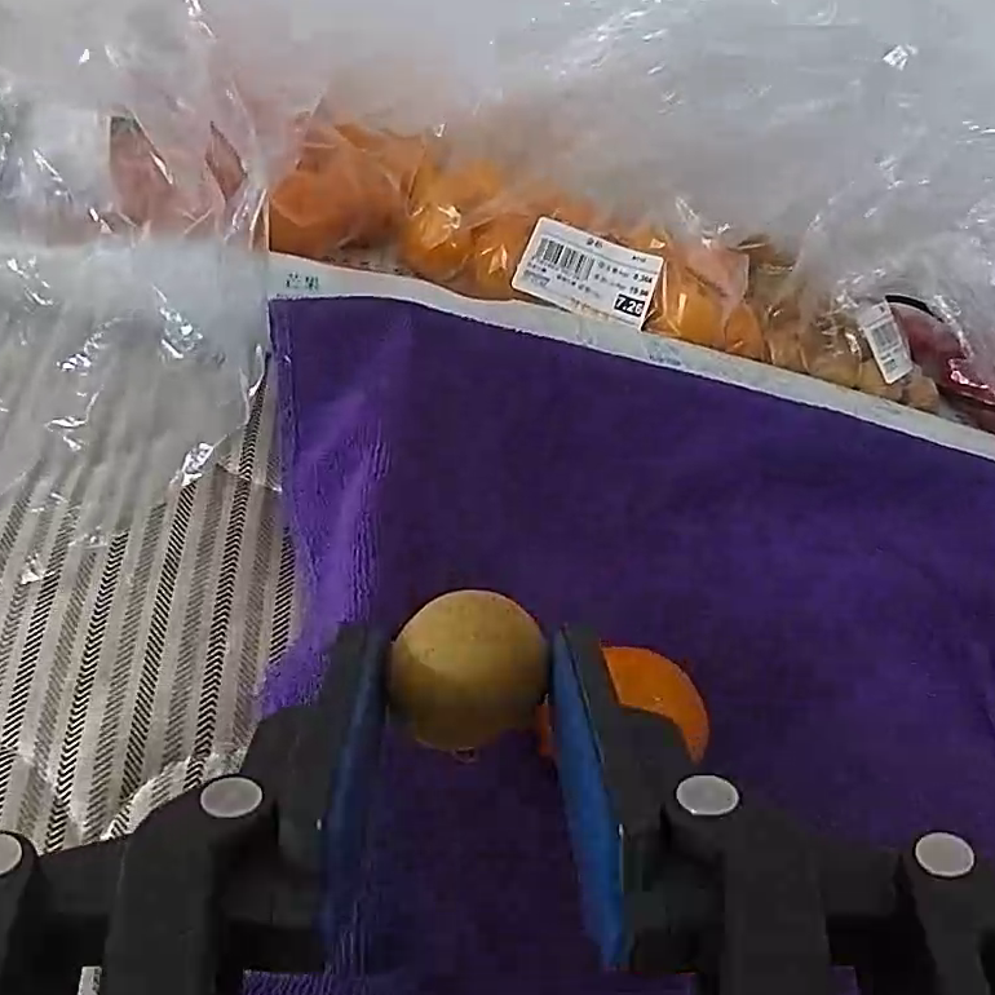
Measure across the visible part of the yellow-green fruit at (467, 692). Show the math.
True size ≈ 2.4 cm
Edge pixels: (467, 591), (467, 748)
Size in the image = 748 - 591 = 157 px
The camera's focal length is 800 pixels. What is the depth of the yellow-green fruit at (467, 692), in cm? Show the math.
Depth = focal length × true size / size in the image = 800 × 2.4 / 157 = 12.2 cm
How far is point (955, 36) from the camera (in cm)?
32.5
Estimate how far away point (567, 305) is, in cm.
31.8
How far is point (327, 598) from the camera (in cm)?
17.4
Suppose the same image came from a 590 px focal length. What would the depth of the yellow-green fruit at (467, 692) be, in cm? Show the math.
Depth = focal length × true size / size in the image = 590 × 2.4 / 157 = 9.0 cm
